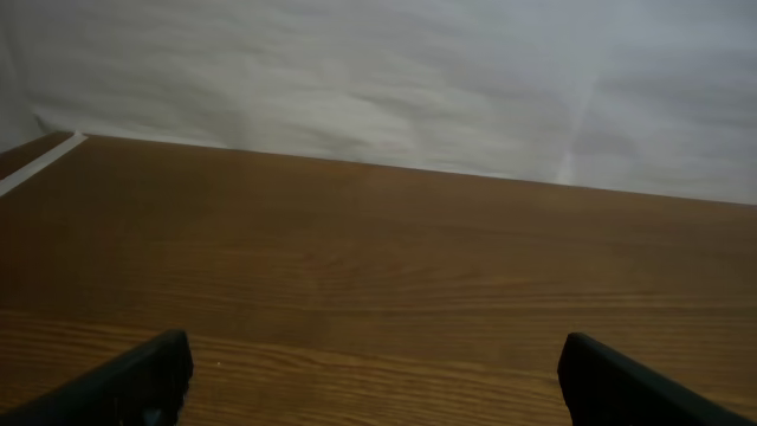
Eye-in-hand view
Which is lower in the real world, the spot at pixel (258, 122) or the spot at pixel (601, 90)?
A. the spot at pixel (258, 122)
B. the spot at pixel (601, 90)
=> A
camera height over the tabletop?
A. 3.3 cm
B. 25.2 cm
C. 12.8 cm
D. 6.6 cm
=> B
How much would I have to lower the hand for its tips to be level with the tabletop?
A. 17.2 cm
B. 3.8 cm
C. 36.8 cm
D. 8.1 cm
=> A
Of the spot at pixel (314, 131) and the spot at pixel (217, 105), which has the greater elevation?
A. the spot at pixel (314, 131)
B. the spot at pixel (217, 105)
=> B
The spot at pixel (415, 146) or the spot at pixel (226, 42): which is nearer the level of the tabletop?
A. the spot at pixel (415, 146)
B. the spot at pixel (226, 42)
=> A
